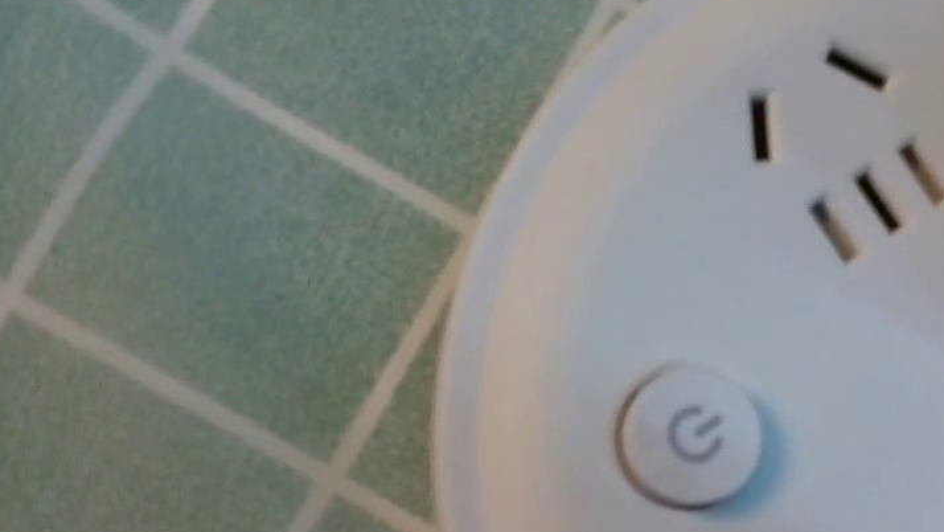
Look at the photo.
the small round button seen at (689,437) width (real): 15 mm
